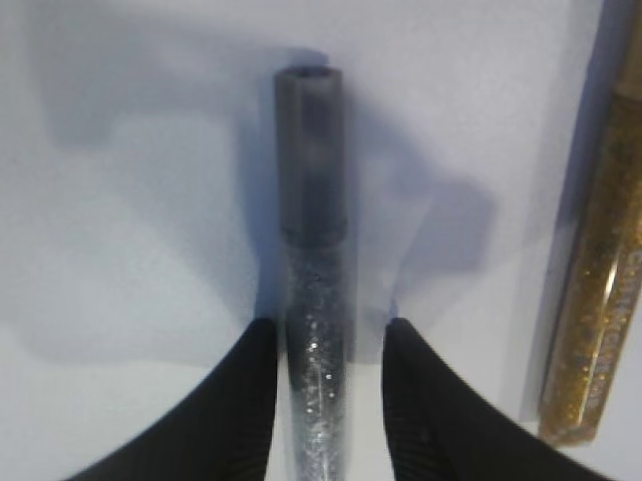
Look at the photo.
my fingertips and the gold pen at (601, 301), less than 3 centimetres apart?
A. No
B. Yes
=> A
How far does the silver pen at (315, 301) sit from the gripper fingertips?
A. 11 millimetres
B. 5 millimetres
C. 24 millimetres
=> C
